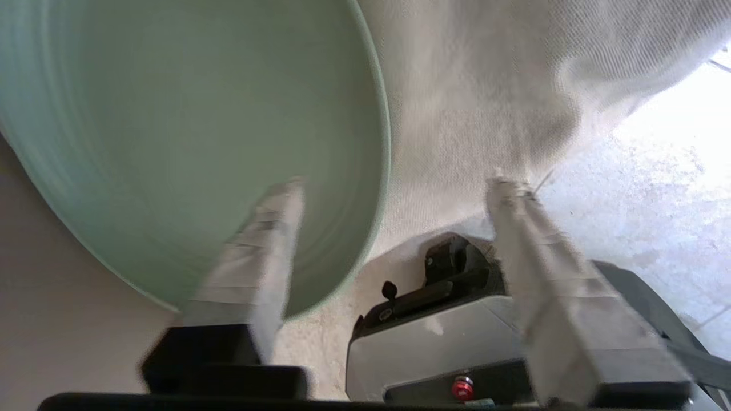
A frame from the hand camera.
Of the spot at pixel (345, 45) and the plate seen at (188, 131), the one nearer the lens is the spot at pixel (345, 45).
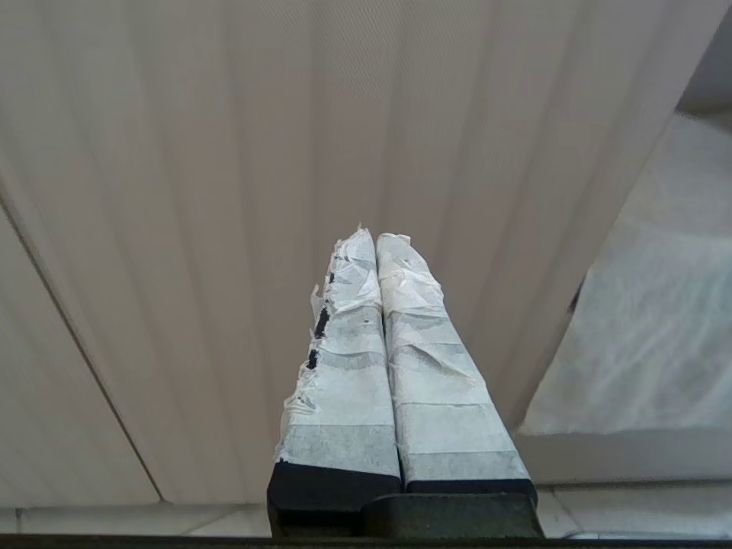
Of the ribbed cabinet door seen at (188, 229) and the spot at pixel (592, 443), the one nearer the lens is the ribbed cabinet door seen at (188, 229).
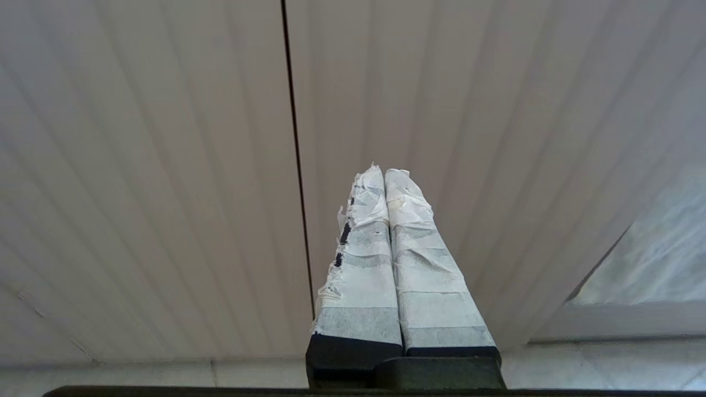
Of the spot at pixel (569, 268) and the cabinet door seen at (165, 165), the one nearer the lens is the cabinet door seen at (165, 165).
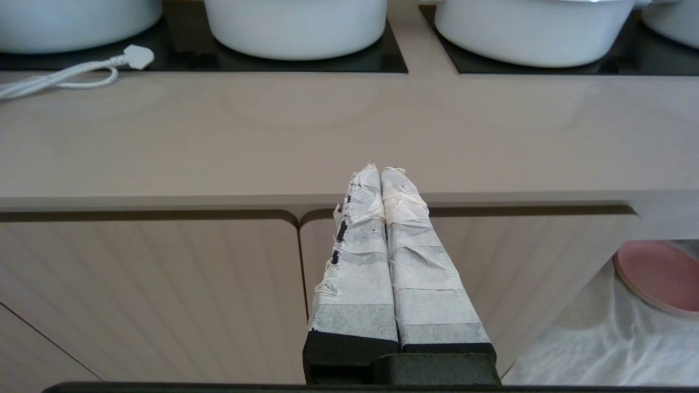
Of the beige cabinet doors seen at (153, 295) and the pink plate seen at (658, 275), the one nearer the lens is the beige cabinet doors.
